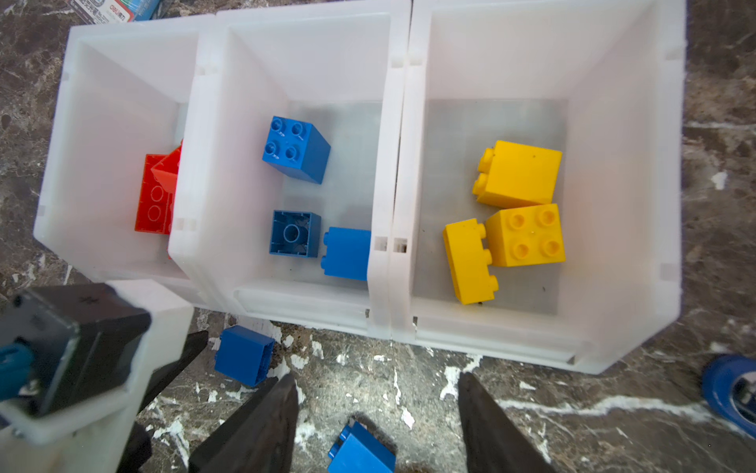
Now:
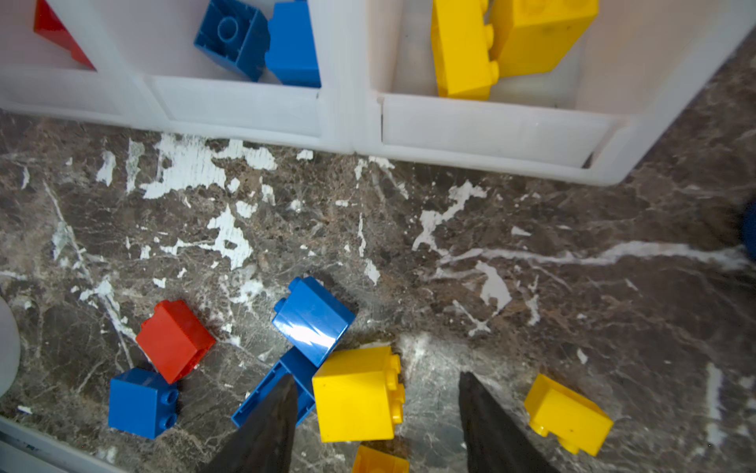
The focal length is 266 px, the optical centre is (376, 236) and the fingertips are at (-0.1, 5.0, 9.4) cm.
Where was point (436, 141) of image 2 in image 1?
[455, 331]
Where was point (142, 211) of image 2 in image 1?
[210, 360]
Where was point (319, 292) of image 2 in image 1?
[365, 441]
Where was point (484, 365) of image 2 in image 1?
out of view
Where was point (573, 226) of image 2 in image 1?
[568, 382]
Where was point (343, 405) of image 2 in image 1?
out of view
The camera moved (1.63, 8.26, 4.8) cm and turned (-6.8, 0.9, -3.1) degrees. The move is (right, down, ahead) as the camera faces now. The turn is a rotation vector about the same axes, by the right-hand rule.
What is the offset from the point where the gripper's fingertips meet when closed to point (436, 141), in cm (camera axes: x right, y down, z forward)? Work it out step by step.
In image 1: (455, 331)
Lens distortion: small, but non-square pixels can throw off triangulation
Depth by eye ~ 12.0 cm
Right of the camera ~ 2.7 cm
Down from the camera ~ -4.0 cm
Offset = (right, down, depth) - fingertips = (2.7, -4.0, 12.0) - (-0.1, 5.0, 9.4) = (2.8, -9.0, 2.6) cm
If I closed now, would that point be between the fingertips? no
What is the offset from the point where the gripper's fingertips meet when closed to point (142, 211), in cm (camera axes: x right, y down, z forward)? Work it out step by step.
In image 1: (210, 360)
Lens distortion: small, but non-square pixels can throw off triangulation
Depth by eye ~ 19.2 cm
Right of the camera ~ -17.0 cm
Down from the camera ~ -1.7 cm
Offset = (right, down, depth) - fingertips = (-17.0, -1.7, 19.2) - (-0.1, 5.0, 9.4) = (-16.9, -6.7, 9.8) cm
If I closed now, would that point be between the fingertips? no
